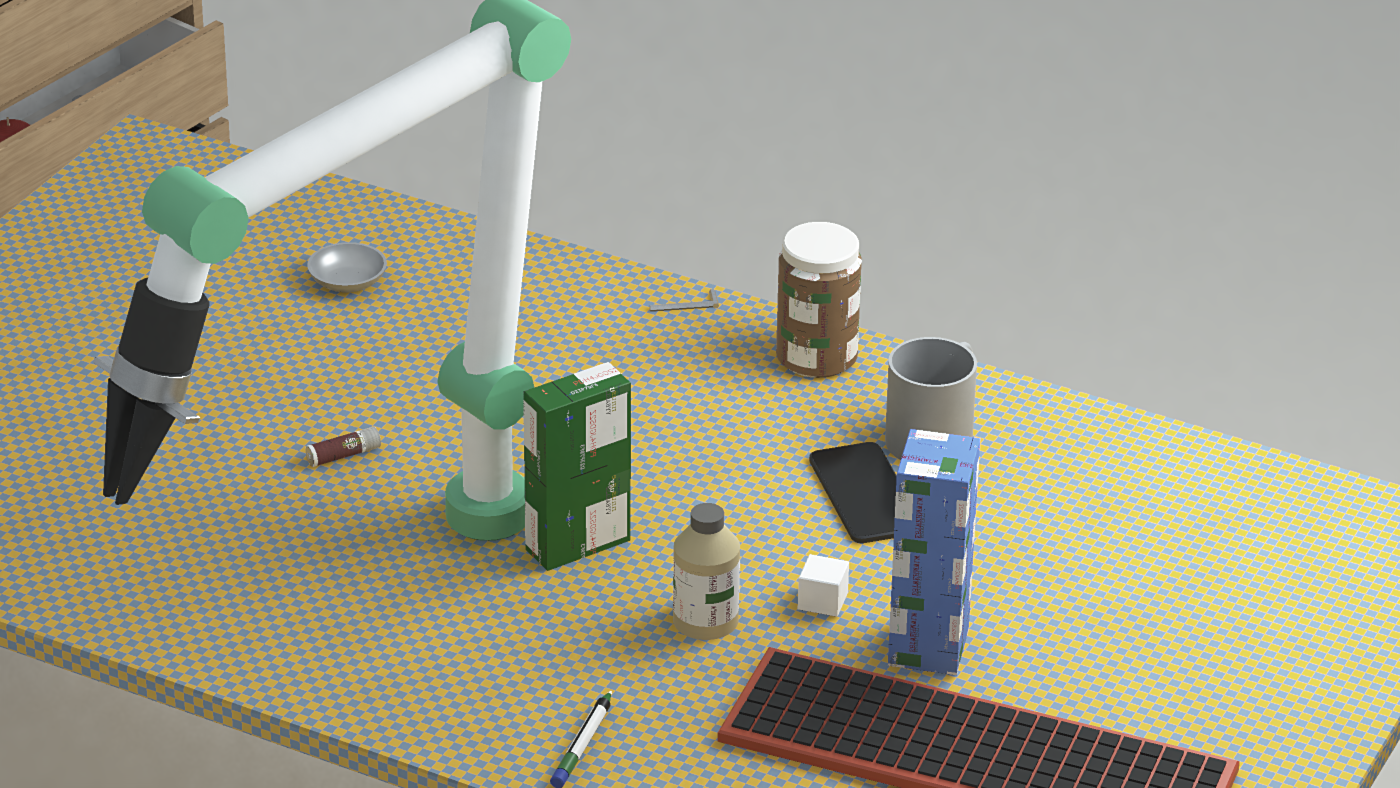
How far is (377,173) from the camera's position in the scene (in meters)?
5.735

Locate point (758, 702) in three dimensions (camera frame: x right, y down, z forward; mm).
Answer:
(51, 271, 3761)

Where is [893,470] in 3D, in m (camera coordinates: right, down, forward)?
(0.184, 0.073, 4.067)

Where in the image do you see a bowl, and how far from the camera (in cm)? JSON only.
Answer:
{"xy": [347, 266], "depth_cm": 435.3}

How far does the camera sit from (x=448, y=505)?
398.0 centimetres

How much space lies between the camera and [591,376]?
388.6 cm

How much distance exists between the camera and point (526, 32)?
12.167 feet

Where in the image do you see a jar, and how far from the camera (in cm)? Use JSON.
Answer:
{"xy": [818, 299], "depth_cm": 414.7}

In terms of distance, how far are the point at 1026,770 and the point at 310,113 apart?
2426 millimetres

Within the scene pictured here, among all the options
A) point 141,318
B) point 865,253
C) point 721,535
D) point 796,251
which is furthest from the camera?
point 865,253

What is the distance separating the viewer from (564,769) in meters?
3.689

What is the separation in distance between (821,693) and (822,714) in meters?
0.029

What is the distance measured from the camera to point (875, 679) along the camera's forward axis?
3789 millimetres

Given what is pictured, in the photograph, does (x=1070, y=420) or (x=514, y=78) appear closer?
(x=514, y=78)

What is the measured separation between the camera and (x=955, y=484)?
3705 mm

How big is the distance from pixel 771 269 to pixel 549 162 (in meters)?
0.392

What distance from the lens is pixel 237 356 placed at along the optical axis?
4224 mm

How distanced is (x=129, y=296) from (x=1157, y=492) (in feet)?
3.464

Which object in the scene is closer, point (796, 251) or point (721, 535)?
point (721, 535)
